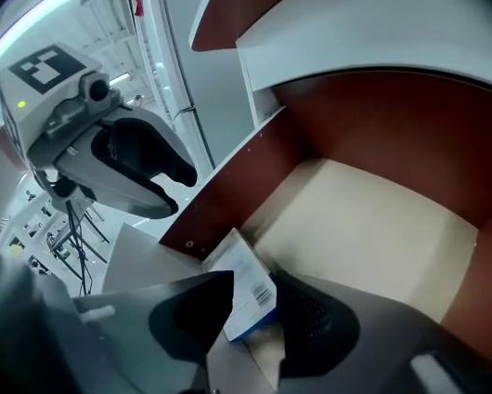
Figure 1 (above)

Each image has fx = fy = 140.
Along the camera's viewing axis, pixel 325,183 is 190 mm out.
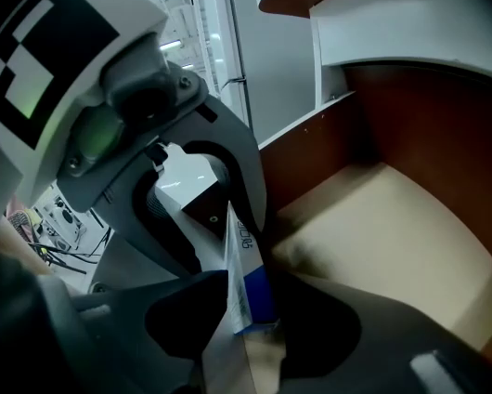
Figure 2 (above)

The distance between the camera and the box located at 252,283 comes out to 87 mm.
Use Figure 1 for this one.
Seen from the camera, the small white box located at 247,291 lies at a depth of 149 mm.
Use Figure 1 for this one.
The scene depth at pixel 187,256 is 219 mm.
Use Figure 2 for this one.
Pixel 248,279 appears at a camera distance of 89 mm.
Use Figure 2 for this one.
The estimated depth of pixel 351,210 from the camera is 147 mm.
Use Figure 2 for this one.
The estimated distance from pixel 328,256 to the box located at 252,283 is 99 mm.
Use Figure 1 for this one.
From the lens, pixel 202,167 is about 570 mm away.
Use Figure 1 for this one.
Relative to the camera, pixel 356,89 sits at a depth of 92 mm.
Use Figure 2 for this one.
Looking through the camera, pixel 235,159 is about 110 mm away.
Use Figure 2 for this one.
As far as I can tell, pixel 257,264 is 101 mm from the camera.
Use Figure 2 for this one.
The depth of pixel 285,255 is 167 mm.
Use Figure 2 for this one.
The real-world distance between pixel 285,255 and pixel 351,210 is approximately 101 mm.
